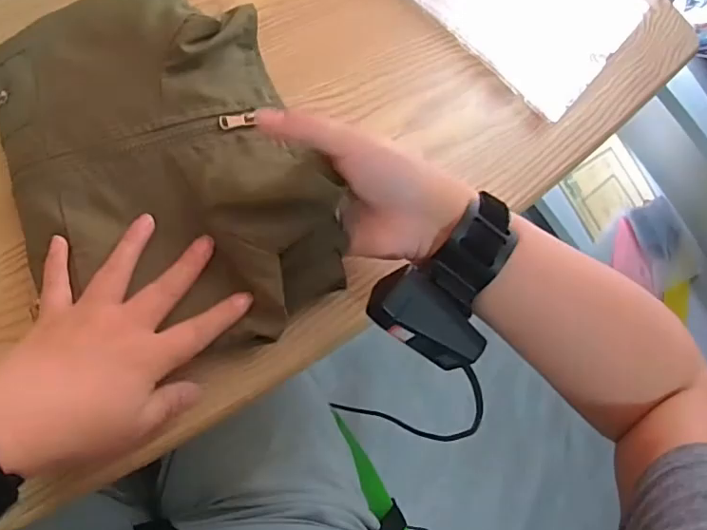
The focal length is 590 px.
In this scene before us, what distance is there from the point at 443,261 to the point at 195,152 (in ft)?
0.53

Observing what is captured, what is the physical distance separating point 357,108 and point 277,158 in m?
0.13

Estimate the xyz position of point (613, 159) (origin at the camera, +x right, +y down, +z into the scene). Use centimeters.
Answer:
(68.1, -24.6, 137.8)

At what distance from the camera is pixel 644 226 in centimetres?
129.6

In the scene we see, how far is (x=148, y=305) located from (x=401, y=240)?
0.489 ft

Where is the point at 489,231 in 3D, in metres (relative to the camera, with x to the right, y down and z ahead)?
(0.076, -0.017, 0.319)

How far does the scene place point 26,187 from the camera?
31.9cm

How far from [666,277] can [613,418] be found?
3.708 feet

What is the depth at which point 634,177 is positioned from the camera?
139.3cm

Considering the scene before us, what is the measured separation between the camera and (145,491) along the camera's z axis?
0.55m

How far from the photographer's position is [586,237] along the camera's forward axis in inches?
50.22

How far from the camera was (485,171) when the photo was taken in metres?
0.46

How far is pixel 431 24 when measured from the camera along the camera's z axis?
52.2 centimetres

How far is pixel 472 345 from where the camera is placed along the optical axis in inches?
12.99

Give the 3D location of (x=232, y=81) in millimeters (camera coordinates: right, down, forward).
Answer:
(-76, -121, 365)

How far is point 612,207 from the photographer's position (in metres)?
1.33

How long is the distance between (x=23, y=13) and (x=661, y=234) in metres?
1.38
